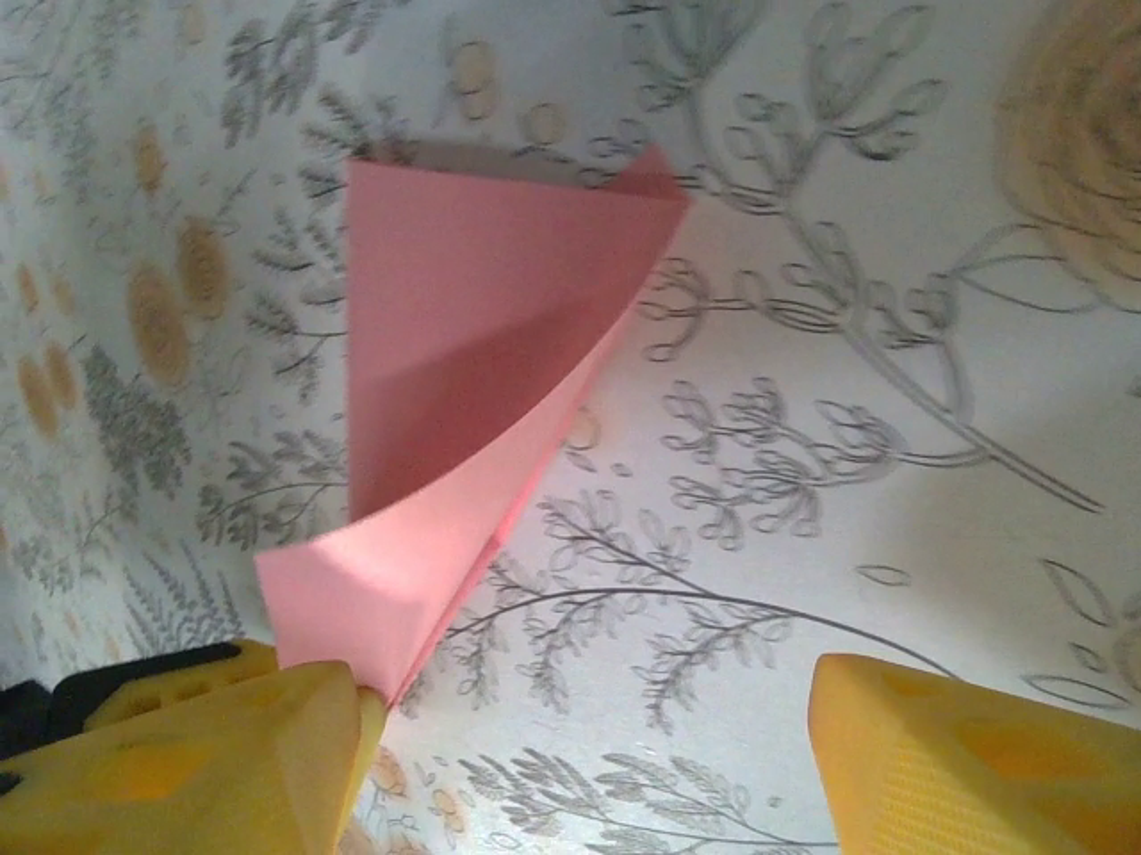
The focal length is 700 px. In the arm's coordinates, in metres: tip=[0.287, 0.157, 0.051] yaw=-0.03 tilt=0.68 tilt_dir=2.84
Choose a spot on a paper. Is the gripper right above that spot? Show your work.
Paper: at (492, 289)
Where the gripper would land: (719, 578)
Offset right in the image: about -0.048 m
Offset up in the image: about 0.049 m
Image right, in the arm's axes = (cos(yaw), sin(yaw)) = (cos(-0.03), sin(-0.03)) = (1.000, -0.030)
Image up, in the arm's axes = (-sin(yaw), cos(yaw)) = (0.030, 1.000)
Move = offset right * image right + offset up * image up = -0.048 * (1.000, -0.030) + 0.049 * (0.030, 1.000) = (-0.047, 0.050) m
New position = tip + move = (0.287, 0.157) + (-0.047, 0.050) = (0.240, 0.207) m
Distance to move = sqrt((-0.047)^2 + 0.050^2) = 0.069 m
Lined up (within 0.02 m)? 0.069 >= 0.02, so no
